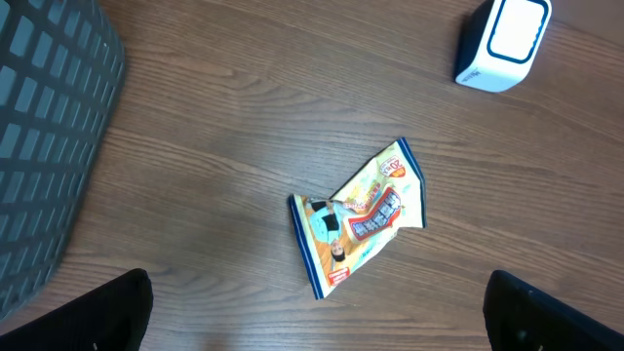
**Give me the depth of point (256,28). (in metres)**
0.452

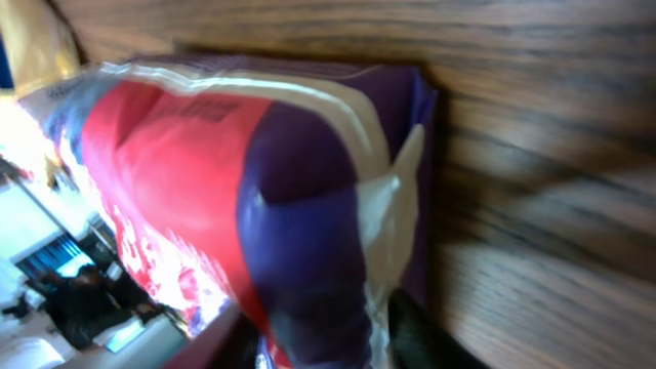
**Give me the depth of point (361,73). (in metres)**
0.071

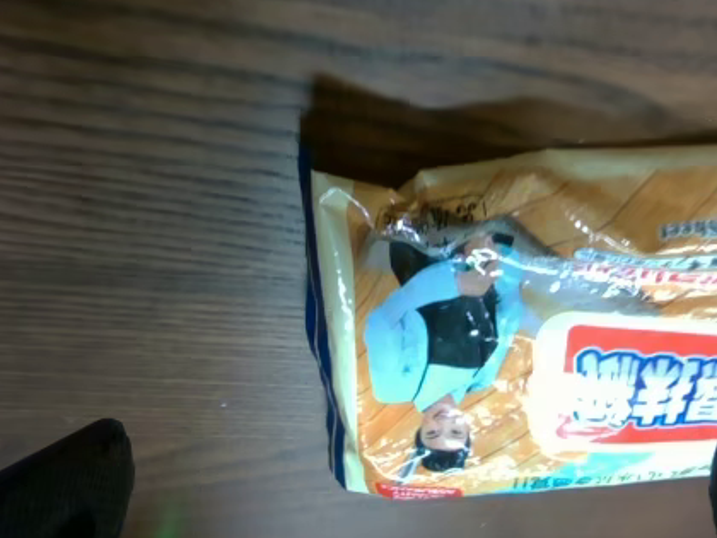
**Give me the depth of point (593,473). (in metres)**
0.170

